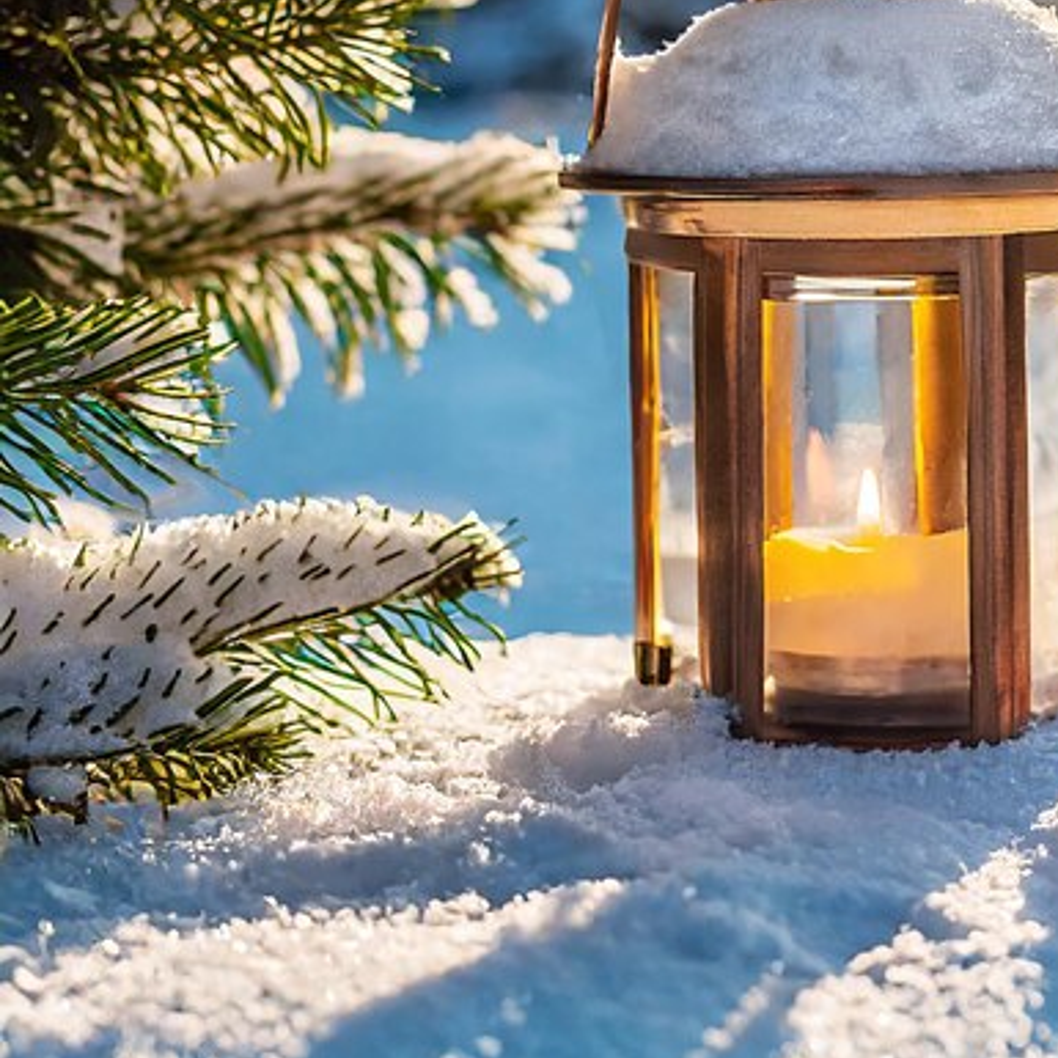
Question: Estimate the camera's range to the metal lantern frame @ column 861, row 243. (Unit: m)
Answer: 0.767 meters

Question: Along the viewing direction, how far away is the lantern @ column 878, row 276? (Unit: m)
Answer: 0.772 meters

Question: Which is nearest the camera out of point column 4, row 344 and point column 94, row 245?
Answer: Point column 4, row 344

